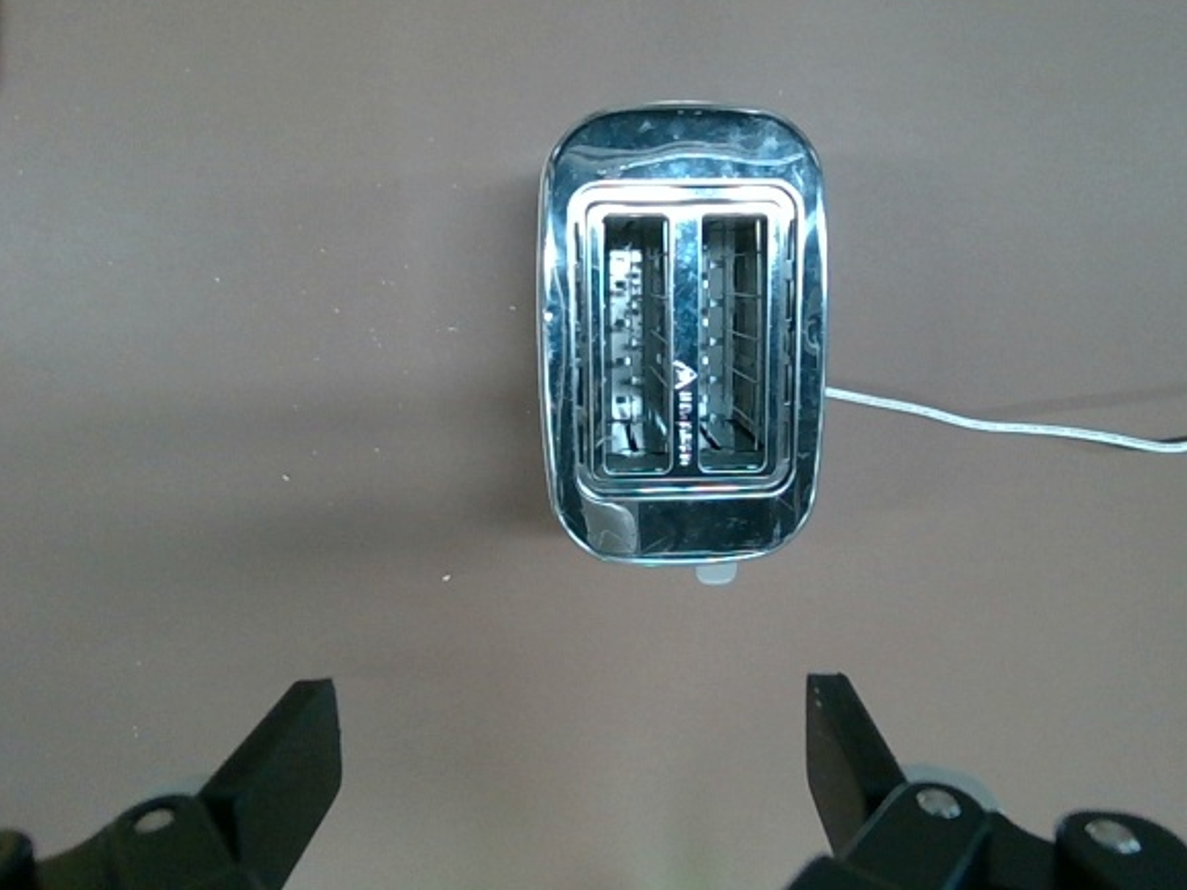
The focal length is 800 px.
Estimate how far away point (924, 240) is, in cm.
60.1
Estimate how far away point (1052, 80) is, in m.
0.586
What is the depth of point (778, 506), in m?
0.446
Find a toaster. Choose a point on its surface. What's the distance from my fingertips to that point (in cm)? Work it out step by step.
Where the fingertips would meet: at (572, 690), depth ~ 16.4 cm
Toaster: at (680, 357), depth ~ 43.0 cm
Forward = object depth - fingertip depth = 43.0 - 16.4 = 26.6 cm
Right of the fingertips ~ 4.1 cm
Down from the fingertips ~ -8.4 cm
Distance = sqrt(forward**2 + right**2 + down**2) = sqrt(26.6**2 + 4.1**2 + (-8.4)**2) = 28.2 cm
